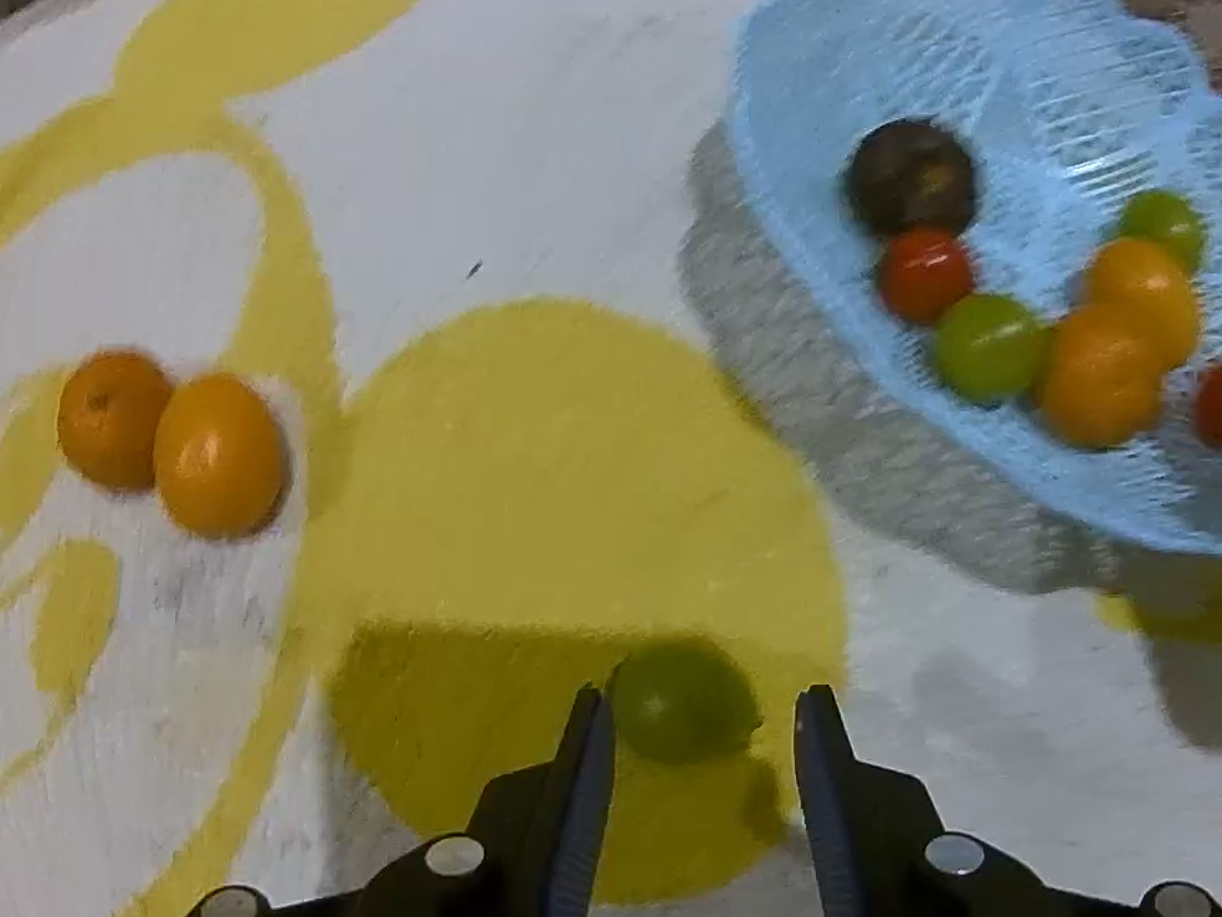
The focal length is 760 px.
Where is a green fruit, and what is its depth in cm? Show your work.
Pixel: (684, 700)
Opposite edges: (671, 637), (694, 763)
Size in pixels = √((694 − 671)² + (763 − 637)²) = 128 px
Actual size ≈ 3.0 cm
Depth = focal length × actual size ÷ size in pixels = 760 × 3.0 ÷ 128 = 17.8 cm
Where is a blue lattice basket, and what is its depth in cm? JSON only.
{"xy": [1036, 57], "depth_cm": 22.2}
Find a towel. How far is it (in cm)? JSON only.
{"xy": [527, 107], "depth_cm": 22.3}
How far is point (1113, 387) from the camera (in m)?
0.174
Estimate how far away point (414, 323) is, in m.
0.197
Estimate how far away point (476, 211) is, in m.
0.209
